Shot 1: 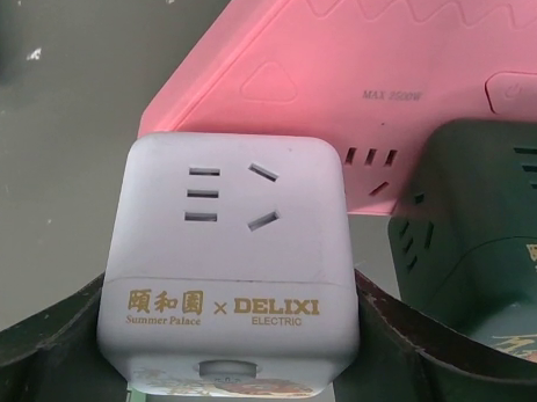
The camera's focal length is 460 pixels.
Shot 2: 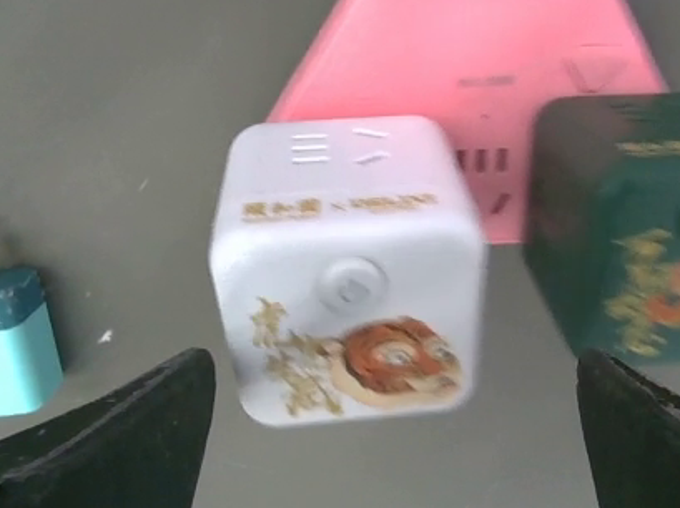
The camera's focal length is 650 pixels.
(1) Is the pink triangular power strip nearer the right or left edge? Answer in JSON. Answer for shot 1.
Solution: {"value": "right"}
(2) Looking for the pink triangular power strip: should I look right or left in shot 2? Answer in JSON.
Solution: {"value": "right"}
